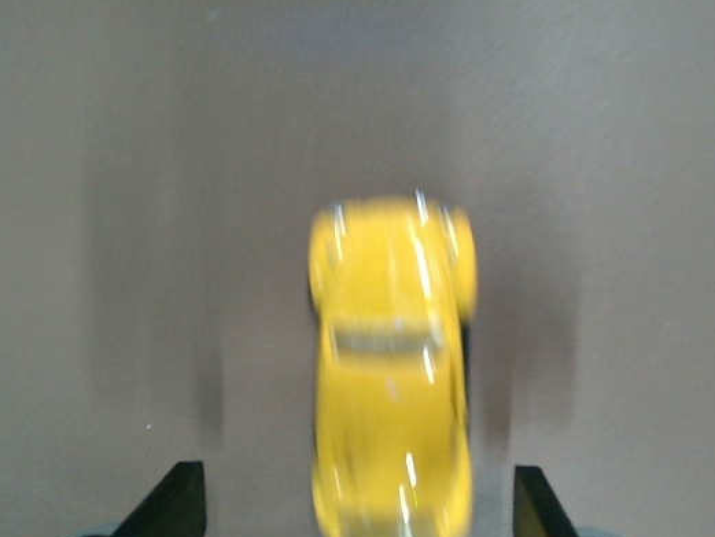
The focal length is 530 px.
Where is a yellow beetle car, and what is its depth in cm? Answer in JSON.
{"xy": [393, 271], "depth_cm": 13.7}
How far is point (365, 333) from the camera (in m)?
0.136
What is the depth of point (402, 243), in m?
0.138
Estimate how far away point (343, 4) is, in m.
0.164
